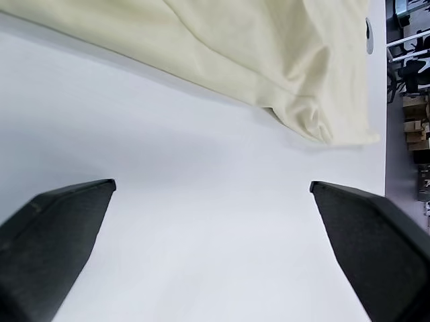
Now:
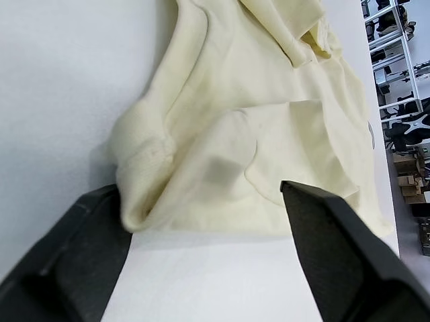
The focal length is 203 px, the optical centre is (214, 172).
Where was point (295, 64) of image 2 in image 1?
out of view
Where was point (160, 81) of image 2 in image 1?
out of view
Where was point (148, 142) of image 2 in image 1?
out of view
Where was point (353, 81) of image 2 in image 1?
out of view
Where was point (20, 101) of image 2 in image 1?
out of view
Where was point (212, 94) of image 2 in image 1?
out of view
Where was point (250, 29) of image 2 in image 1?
out of view
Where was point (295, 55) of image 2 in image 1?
out of view
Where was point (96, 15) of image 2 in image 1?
out of view
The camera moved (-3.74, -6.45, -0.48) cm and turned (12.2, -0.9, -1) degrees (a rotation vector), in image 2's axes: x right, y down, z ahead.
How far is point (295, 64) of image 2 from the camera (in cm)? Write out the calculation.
Match in image 1: out of view, so can't triangulate
Depth by eye ≈ 21.4 cm
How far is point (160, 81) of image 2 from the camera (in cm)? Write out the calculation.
Match in image 1: out of view, so can't triangulate
Depth by eye ≈ 10.1 cm
